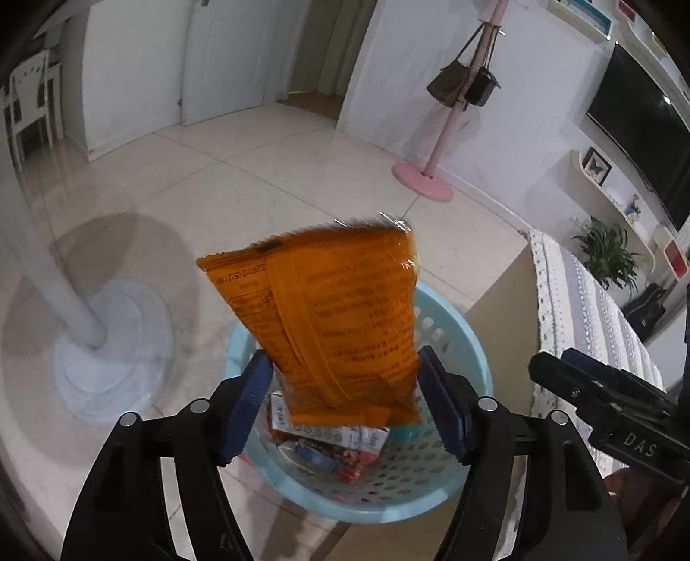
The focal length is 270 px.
The point at (362, 163) appears at a camera distance of 51.5 in.
The distance between the camera and the orange snack bag at (328, 319) comes out to 3.8 in.
Depth-wise, the point at (257, 67) exceeds the point at (164, 265) by 30.9 in.
In the real scene, the point at (165, 321) and the orange snack bag at (328, 319) are separated by 23.4 in, point to point.
The point at (214, 365) has a depth from the camera of 19.8 in.
